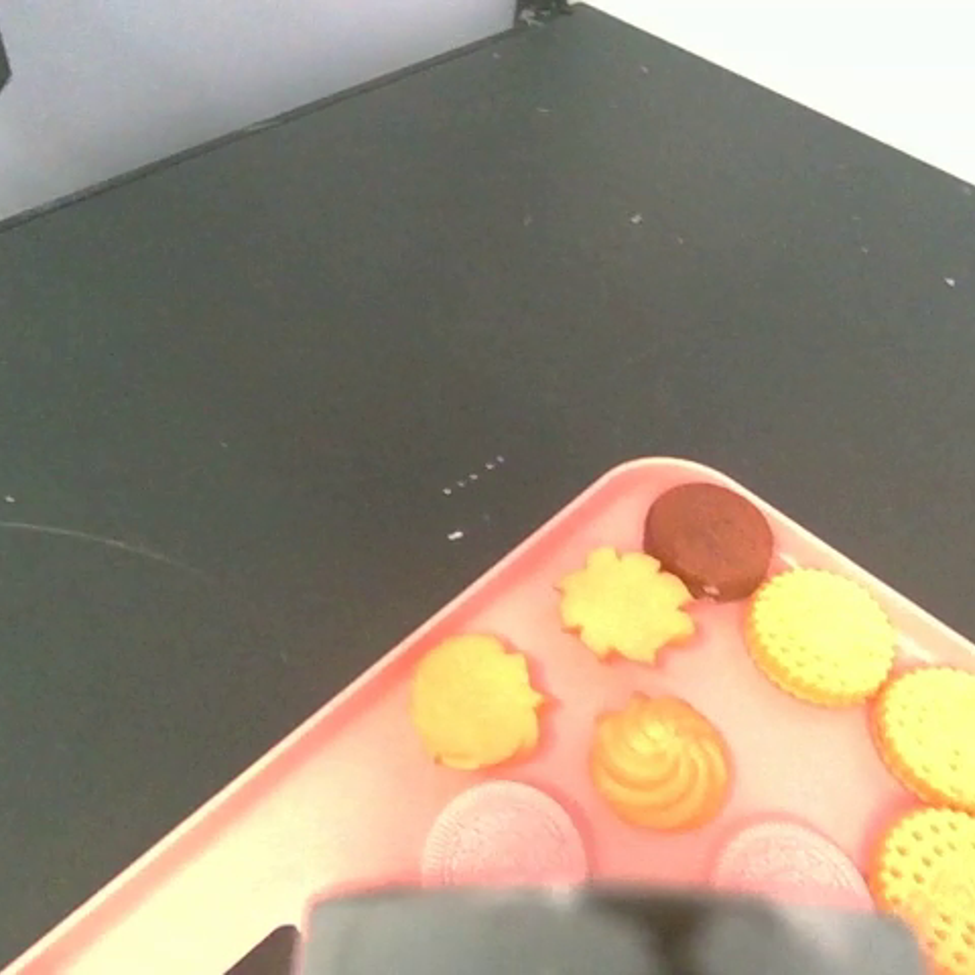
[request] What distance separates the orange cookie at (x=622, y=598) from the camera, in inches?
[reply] 11.3 in.
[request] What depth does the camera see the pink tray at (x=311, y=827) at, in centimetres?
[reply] 24.7 cm.
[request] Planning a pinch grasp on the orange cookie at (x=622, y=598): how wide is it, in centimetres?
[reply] 3.7 cm.
